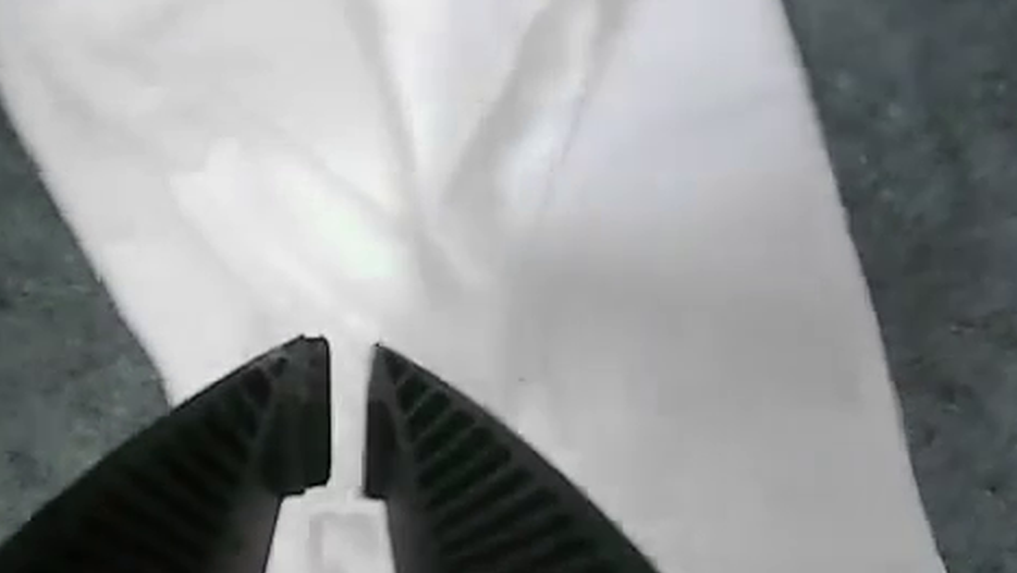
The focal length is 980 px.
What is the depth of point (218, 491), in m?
0.101
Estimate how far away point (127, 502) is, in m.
0.097
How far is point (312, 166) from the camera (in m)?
0.167
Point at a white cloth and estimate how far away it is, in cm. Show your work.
Pixel: (371, 5)
Endpoints: (113, 296), (804, 85)
Span in the image = √((804 - 113)² + (296 - 85)²) = 722 px
Actual span ≈ 13.0 cm
Depth = focal length × actual span / span in the image = 980 × 13.0 / 722 = 17.6 cm
